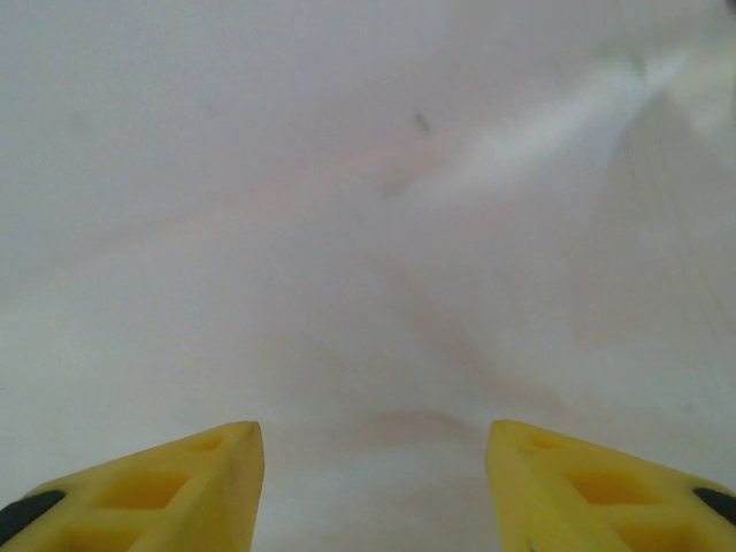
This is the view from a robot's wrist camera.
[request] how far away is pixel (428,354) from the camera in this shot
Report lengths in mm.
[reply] Close to 116 mm.
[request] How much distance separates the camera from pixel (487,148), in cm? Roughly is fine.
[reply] Its depth is about 11 cm.
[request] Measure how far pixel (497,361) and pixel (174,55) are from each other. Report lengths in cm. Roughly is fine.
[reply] Estimated: 12 cm.
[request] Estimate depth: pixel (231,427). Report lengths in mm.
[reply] Depth: 86 mm.
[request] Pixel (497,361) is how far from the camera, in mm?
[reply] Estimated at 113 mm.
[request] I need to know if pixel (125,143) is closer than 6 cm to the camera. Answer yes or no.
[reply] No
